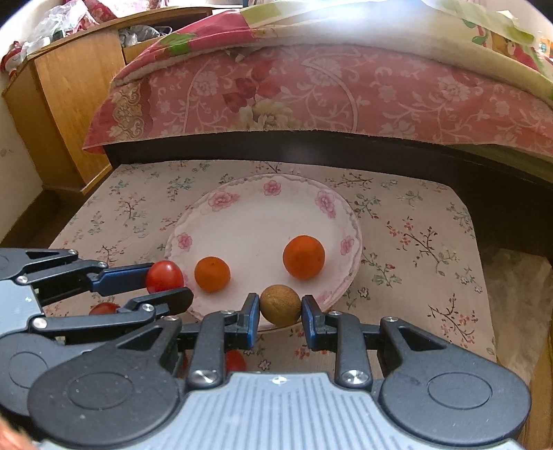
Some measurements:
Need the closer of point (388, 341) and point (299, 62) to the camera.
point (388, 341)

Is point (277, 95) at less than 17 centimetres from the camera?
no

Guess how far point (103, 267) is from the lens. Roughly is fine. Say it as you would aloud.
fourteen centimetres

